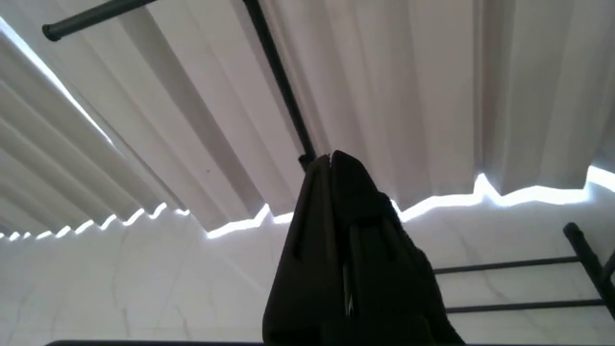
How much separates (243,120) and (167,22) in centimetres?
41.1

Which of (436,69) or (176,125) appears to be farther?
(176,125)

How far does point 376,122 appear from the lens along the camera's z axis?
1.169m

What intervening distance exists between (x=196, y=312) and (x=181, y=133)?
77.7cm

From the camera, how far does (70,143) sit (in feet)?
4.833

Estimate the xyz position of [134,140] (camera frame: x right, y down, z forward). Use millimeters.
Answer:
(-760, -151, 1397)

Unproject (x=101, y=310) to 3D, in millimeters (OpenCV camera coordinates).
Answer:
(-985, 662, 1513)

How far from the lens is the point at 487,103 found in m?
1.057

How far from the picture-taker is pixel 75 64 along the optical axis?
112.2 centimetres

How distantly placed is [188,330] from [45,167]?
3.656 feet

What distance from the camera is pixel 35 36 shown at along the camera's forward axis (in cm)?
106.4

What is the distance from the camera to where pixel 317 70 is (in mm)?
1042

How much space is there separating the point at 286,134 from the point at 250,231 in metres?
0.589

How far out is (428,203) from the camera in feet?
4.465

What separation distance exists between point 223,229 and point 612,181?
1642 millimetres

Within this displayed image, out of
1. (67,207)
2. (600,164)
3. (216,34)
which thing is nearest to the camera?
(216,34)

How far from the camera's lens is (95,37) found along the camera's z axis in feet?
3.324

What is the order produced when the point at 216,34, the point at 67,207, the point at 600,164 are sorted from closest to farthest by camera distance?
the point at 216,34 < the point at 600,164 < the point at 67,207

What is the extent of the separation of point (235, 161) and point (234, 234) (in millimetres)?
394

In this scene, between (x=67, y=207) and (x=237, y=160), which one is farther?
(x=67, y=207)

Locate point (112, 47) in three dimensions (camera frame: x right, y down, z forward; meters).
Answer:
(-0.635, -0.422, 1.033)

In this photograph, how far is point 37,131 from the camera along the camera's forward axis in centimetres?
141.8

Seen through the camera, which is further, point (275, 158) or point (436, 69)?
point (275, 158)
